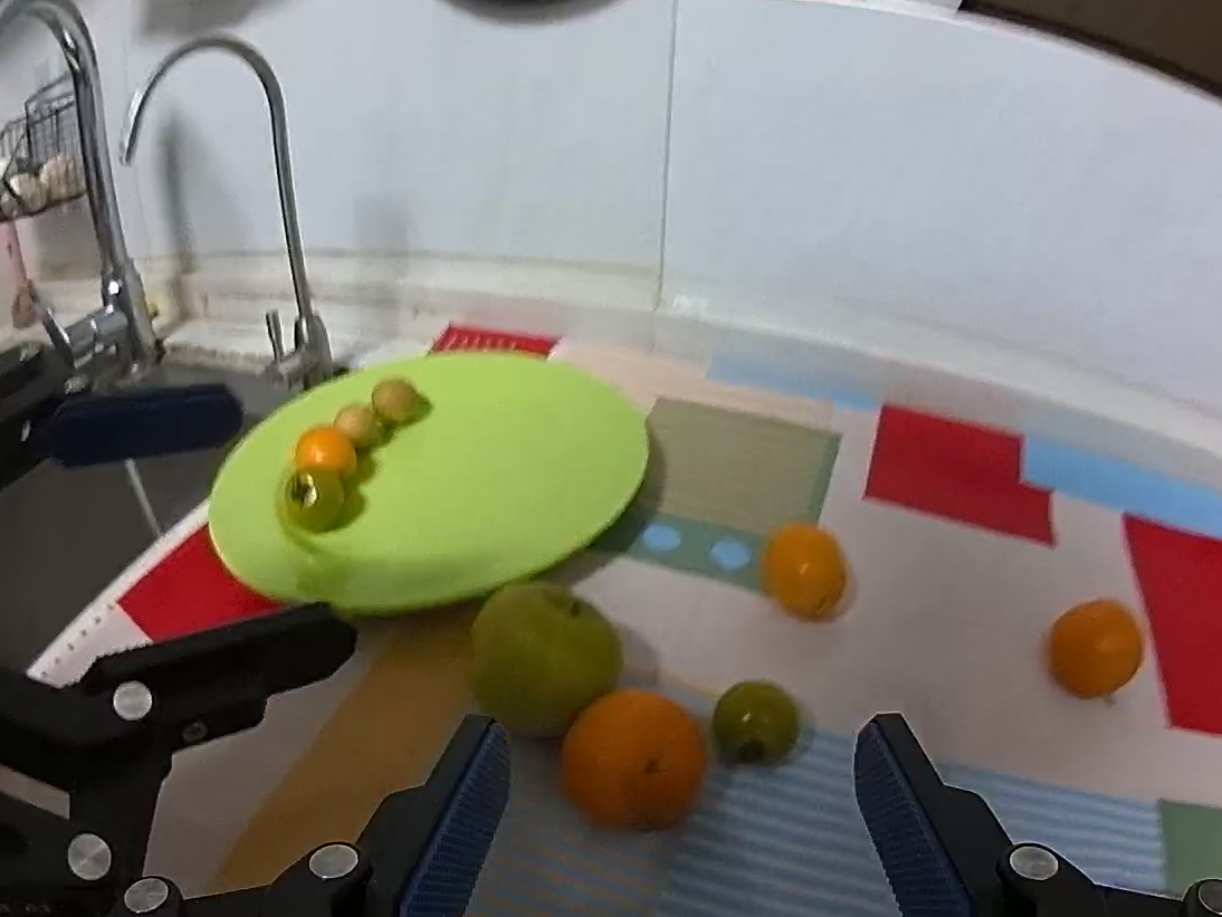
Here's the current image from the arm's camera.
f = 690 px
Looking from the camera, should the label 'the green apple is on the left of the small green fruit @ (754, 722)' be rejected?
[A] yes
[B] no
[B]

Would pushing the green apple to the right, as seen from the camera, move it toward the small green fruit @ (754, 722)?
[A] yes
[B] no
[A]

